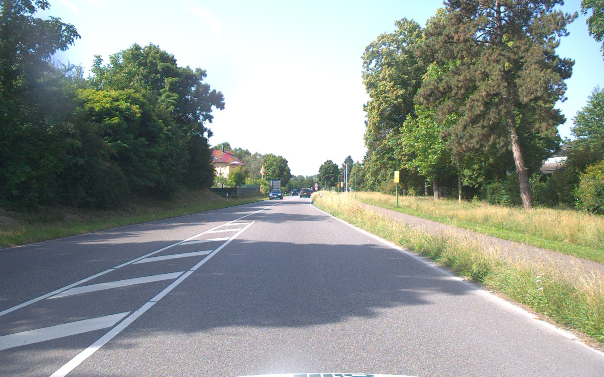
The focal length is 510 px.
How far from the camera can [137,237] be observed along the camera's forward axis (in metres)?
16.0

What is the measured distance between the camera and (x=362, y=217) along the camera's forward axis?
20746 millimetres

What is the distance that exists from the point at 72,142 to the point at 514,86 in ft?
81.6

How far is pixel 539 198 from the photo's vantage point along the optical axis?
33.1m

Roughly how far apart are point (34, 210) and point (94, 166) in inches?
175

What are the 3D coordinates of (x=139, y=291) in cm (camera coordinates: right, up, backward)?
(-248, -150, -754)

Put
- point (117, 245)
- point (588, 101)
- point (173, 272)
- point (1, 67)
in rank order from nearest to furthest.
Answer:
1. point (173, 272)
2. point (117, 245)
3. point (1, 67)
4. point (588, 101)

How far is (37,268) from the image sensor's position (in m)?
9.87

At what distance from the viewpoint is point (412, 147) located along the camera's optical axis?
4105 cm

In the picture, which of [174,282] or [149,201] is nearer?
[174,282]

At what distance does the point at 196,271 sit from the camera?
935 cm

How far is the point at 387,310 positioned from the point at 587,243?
31.6 ft

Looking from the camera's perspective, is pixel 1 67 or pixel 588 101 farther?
pixel 588 101

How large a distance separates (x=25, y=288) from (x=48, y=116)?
14775 mm

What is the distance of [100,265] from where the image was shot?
395 inches

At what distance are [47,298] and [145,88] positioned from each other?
137 feet

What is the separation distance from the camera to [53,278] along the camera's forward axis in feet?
28.7

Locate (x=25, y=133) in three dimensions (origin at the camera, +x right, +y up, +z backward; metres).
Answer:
(-11.32, 1.98, -20.46)

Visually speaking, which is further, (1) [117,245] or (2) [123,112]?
(2) [123,112]

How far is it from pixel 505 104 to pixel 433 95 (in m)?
4.70

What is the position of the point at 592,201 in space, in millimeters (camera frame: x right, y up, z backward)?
(12861, -688, -22882)

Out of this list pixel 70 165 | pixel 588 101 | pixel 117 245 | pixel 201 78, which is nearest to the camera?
pixel 117 245

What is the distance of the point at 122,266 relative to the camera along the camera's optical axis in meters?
9.86
